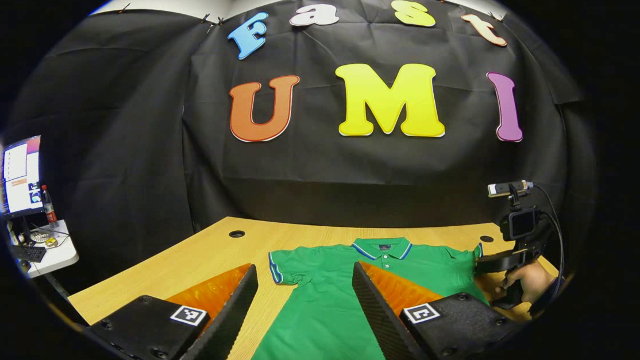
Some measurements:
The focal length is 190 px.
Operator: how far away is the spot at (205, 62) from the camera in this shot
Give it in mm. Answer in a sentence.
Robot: In this image, the depth of the spot at (205, 62) is roughly 569 millimeters.
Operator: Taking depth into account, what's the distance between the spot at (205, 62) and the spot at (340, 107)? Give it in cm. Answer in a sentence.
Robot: The segment joining the spot at (205, 62) and the spot at (340, 107) has a length of 70.0 centimeters.
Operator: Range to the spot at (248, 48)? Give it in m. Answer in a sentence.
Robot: Seen from the camera, the spot at (248, 48) lies at a depth of 0.551 meters.
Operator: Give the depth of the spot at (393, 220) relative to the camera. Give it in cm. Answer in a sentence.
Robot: Relative to the camera, the spot at (393, 220) sits at a depth of 56.4 centimeters.
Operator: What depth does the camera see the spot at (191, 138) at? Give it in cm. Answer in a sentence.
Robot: Looking through the camera, the spot at (191, 138) is about 63.6 centimeters away.
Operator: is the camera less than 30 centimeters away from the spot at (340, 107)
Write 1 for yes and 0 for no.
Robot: 0
